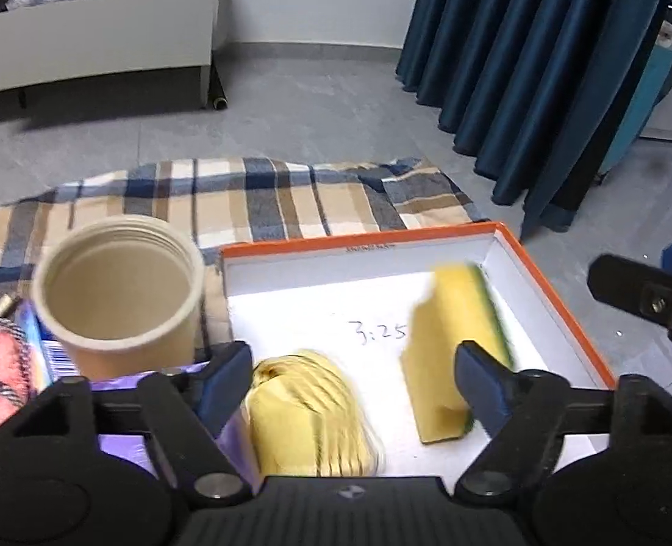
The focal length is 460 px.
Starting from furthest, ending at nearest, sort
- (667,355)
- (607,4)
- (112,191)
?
(667,355)
(607,4)
(112,191)

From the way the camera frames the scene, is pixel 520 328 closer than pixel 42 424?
No

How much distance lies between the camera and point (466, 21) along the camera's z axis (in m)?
1.251

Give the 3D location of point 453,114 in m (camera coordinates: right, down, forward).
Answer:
(0.370, -0.497, 1.341)

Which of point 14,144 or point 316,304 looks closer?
point 316,304

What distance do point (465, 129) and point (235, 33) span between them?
0.910 m

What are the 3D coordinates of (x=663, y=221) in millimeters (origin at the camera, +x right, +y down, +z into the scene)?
(1200, -171, 1343)

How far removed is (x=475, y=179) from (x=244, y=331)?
3.561 feet

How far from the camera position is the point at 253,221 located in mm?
395

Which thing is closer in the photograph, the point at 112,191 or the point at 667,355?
the point at 112,191

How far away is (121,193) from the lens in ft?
1.262

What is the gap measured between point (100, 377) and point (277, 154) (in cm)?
104.3

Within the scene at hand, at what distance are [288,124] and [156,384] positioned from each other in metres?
1.279

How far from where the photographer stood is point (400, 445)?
0.275 m

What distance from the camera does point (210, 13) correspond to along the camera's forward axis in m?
0.956

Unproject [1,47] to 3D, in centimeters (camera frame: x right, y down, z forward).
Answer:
(-83.6, -53.3, 78.7)

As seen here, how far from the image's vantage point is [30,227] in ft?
1.117

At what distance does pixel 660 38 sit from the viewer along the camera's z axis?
881mm

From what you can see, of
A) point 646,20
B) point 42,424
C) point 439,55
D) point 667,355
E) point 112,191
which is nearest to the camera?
point 42,424

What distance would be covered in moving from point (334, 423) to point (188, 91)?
1346 mm

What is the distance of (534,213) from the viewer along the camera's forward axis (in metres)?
1.015

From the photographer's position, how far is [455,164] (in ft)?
4.203

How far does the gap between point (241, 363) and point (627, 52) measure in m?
0.958
